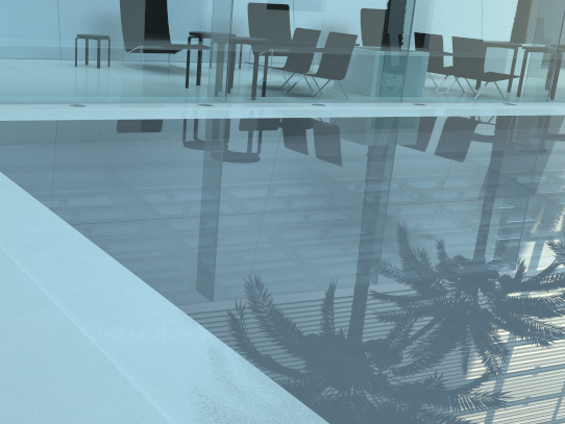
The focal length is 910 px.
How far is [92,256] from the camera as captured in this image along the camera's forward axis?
198 inches

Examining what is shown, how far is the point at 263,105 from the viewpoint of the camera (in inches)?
478

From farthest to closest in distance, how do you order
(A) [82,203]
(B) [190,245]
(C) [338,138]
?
(C) [338,138], (A) [82,203], (B) [190,245]

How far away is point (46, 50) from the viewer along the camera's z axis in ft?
35.3

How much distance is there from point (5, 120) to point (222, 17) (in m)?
3.38

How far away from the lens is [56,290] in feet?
14.4

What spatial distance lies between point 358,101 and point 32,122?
513cm

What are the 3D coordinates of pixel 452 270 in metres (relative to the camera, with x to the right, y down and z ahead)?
(0.98, 0.35, 5.40)

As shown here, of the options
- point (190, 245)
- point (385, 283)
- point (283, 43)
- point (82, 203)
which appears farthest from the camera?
point (283, 43)

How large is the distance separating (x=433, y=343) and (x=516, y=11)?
11023 millimetres

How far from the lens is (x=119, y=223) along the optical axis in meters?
5.84

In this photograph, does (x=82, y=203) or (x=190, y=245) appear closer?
(x=190, y=245)

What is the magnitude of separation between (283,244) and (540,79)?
10.3m

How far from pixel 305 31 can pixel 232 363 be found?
929 centimetres

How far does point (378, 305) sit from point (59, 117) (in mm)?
6422

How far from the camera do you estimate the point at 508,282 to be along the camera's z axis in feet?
17.2

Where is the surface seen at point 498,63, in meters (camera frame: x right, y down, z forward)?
(3.17, -2.16, 14.37)

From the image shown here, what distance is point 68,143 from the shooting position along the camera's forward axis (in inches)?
339

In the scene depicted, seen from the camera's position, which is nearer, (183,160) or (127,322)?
(127,322)

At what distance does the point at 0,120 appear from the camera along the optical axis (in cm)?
966

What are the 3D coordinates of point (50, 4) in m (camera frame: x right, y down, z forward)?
(-2.67, -2.37, 10.67)

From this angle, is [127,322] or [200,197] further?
[200,197]

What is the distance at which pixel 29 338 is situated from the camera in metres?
3.68
